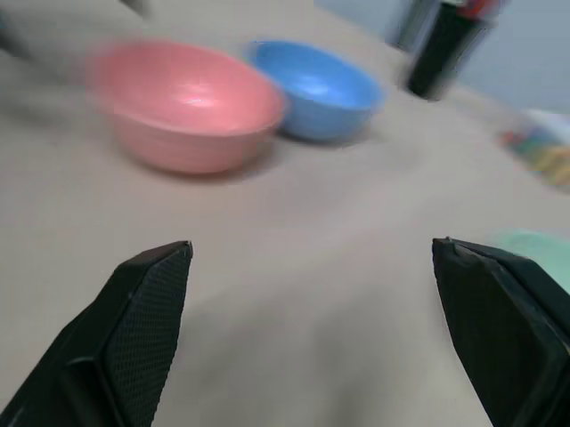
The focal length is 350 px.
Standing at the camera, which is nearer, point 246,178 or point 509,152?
point 246,178

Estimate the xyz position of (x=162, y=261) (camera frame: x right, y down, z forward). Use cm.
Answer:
(-2.7, 1.1, 8.0)

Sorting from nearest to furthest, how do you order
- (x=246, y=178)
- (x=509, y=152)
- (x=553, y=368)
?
(x=553, y=368), (x=246, y=178), (x=509, y=152)

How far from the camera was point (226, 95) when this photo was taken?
1.010 feet

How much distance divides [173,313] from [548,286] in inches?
3.18

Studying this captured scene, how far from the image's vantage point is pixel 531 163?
486mm

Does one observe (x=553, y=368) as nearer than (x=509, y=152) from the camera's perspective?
Yes

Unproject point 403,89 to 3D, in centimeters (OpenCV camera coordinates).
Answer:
(20.0, -20.1, 56.7)

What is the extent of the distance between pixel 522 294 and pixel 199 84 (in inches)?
11.80

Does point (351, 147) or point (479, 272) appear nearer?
point (479, 272)

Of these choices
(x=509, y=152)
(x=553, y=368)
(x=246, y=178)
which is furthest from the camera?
(x=509, y=152)

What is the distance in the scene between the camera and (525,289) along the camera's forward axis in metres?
0.07

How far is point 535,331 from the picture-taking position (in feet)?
0.19

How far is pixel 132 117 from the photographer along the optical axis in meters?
0.20

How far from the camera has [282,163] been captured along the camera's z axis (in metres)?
0.31

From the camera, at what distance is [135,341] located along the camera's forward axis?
0.07m

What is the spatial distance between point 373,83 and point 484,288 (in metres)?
0.34

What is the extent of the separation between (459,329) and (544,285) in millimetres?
24

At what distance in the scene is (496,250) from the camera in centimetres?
8.0

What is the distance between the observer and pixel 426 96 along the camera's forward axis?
0.55m

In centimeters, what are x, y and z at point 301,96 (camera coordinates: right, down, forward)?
(1.7, -9.5, 28.5)

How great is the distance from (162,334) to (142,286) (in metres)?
0.01

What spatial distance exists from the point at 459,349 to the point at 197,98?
28.7 cm
